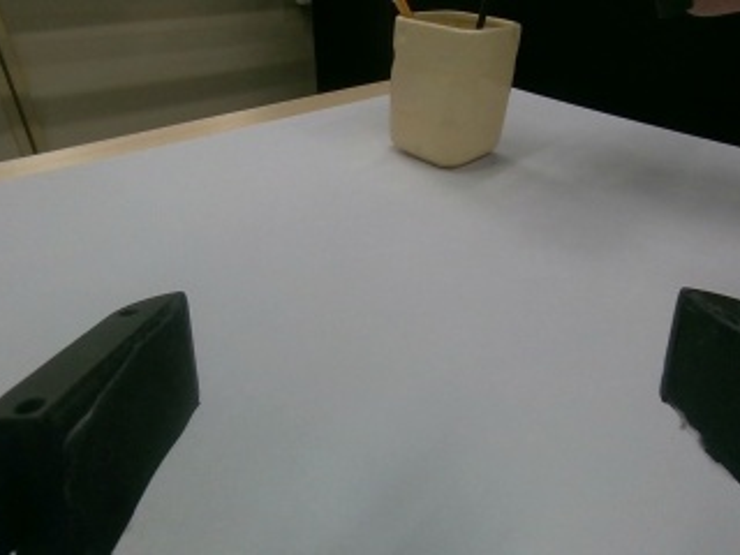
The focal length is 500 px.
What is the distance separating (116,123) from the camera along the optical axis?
142.8 cm

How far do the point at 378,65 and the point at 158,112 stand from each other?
0.672m

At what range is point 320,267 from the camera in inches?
11.86

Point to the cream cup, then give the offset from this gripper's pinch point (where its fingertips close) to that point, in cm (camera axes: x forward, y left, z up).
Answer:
(452, 89), offset (27.2, -5.1, 15.3)

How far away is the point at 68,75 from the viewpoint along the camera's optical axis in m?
1.295

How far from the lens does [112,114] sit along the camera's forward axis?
1409mm

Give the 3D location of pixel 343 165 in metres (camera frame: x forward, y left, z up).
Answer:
(0.426, 0.022, 0.095)

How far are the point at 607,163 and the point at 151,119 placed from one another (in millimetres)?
1395

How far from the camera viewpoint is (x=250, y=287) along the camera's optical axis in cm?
28.1

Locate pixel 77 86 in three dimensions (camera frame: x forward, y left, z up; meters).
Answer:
(1.321, 0.766, 0.500)

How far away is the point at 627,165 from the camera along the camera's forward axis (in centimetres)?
45.6

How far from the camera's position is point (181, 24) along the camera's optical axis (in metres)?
1.431

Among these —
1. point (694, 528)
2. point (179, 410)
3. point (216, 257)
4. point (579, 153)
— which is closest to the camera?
point (179, 410)

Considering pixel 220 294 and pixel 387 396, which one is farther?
pixel 220 294

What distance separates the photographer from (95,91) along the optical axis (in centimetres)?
135.5

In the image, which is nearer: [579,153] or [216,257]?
[216,257]

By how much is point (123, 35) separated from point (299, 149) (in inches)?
47.13

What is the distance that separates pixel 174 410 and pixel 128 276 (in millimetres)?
230
